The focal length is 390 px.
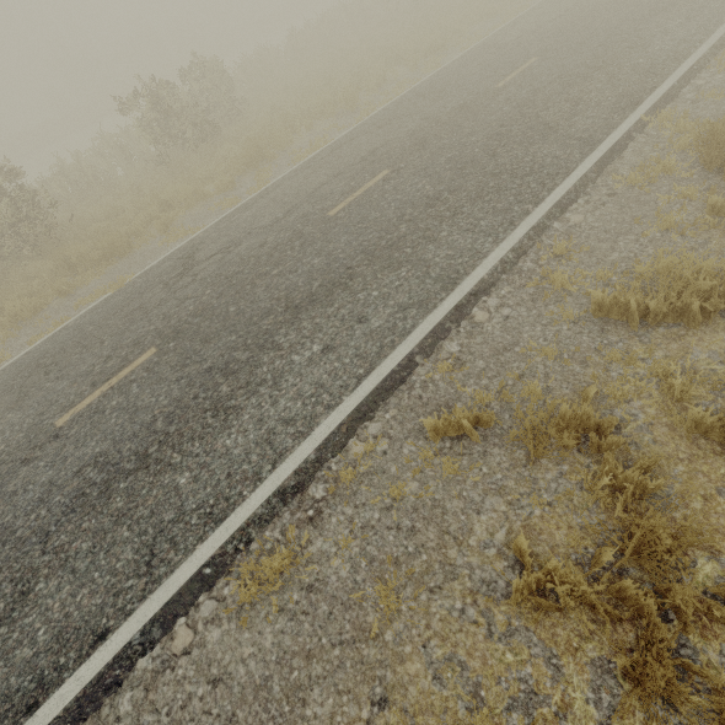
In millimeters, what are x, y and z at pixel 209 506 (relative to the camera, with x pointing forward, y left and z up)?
(4163, 1638, -1540)

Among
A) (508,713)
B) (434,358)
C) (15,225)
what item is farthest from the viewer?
(15,225)

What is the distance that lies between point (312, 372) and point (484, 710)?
139 inches

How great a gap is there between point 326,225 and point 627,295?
5168 millimetres

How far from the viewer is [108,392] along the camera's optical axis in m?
5.95

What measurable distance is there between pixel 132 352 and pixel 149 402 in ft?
5.07

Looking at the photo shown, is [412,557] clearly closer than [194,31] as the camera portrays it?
Yes

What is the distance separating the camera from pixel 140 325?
7109 millimetres

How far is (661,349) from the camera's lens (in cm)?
406

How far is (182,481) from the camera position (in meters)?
4.46

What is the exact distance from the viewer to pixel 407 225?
6.67 meters

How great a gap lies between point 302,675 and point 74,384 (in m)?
5.86

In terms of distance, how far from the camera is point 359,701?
2.89 m

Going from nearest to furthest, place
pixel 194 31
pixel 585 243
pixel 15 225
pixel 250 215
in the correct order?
pixel 585 243
pixel 250 215
pixel 15 225
pixel 194 31

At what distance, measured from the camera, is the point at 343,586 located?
135 inches

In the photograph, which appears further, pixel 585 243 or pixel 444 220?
pixel 444 220

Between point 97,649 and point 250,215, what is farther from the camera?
point 250,215

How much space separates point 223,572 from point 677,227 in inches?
264

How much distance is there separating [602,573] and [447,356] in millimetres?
2550

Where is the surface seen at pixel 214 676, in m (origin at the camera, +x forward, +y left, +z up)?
(3.26, 1.24, -2.61)

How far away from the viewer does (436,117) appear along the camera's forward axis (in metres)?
9.59

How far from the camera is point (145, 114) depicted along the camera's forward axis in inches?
558
